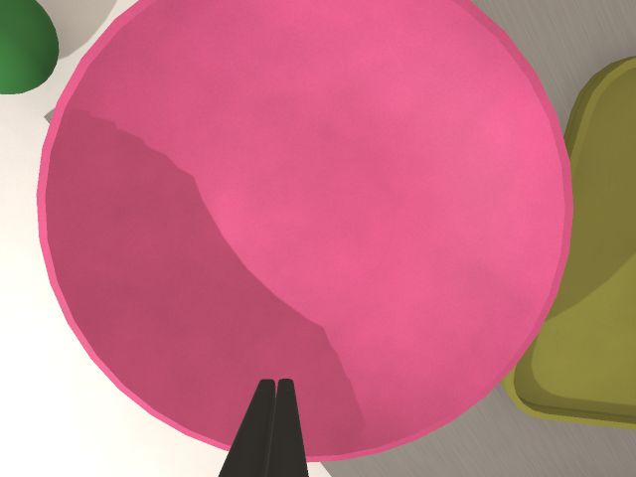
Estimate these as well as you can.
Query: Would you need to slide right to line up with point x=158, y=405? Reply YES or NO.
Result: NO
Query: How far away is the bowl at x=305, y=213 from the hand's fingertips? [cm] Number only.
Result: 10.3
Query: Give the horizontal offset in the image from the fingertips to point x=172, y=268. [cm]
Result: left 5.4
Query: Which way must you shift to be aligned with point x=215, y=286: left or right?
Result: left
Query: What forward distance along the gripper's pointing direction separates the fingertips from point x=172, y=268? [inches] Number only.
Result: 3.7
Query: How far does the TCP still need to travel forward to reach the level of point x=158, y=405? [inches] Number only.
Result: 2.5
